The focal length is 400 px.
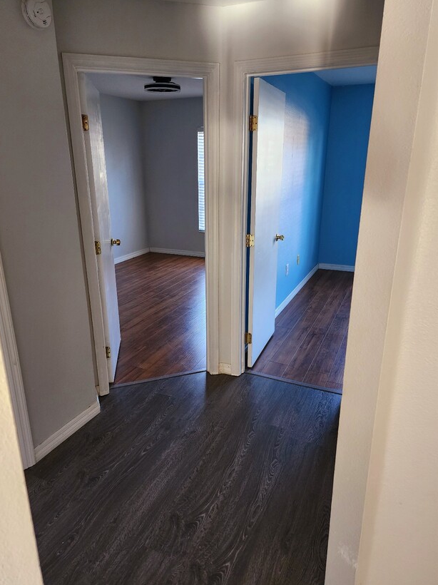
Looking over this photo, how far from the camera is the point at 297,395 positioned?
283 cm

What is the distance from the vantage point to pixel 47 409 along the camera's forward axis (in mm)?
2229

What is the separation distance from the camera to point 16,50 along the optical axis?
1.84m

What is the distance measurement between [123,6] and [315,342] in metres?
2.87

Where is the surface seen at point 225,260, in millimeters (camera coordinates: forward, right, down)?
(2850, 43, -223)

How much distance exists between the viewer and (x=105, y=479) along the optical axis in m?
2.06

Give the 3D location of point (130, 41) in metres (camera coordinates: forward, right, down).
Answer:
(2.28, -0.50, -1.42)

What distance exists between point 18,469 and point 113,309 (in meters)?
2.71

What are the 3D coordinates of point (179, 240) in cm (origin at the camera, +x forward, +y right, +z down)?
(704, -69, -91)

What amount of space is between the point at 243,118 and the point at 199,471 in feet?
6.88

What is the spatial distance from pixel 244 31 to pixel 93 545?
2803mm

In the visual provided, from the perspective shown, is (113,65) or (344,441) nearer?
(344,441)

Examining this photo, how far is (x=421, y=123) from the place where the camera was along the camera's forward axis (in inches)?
32.5

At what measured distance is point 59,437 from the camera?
2.32 m

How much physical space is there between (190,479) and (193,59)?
2.39 m

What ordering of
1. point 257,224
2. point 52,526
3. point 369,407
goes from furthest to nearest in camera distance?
point 257,224 > point 52,526 > point 369,407

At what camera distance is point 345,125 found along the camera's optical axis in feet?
18.1

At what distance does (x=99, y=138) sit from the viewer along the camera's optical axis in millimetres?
2856

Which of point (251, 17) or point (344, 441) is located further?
point (251, 17)

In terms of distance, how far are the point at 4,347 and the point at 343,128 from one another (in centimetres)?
518

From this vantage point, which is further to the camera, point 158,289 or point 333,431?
point 158,289

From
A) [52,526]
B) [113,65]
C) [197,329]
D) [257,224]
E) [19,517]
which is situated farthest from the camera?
[197,329]

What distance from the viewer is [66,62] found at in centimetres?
218
